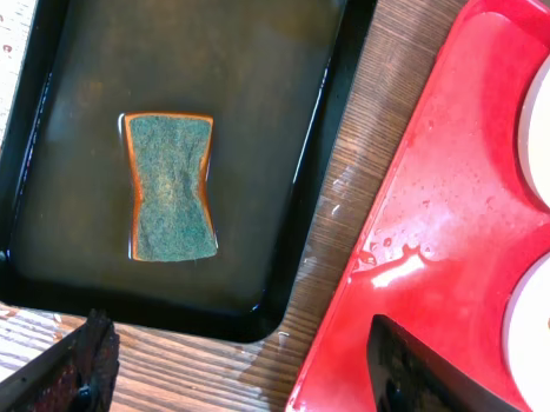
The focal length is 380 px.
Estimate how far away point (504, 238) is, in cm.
33.9
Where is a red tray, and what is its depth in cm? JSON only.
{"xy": [459, 228], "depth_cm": 32.6}
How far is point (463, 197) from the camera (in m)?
0.322
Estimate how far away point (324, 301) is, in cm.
30.5
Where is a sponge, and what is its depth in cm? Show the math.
Pixel: (169, 137)
Endpoints: (168, 113), (173, 260)
Apparent size = √((173 − 168)² + (260 − 113)²) = 147 px
Physical size ≈ 9.0 cm
Distance = focal length × physical size ÷ apparent size = 380 × 9.0 ÷ 147 = 23.3 cm
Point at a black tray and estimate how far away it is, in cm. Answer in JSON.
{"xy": [237, 54], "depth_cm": 26.0}
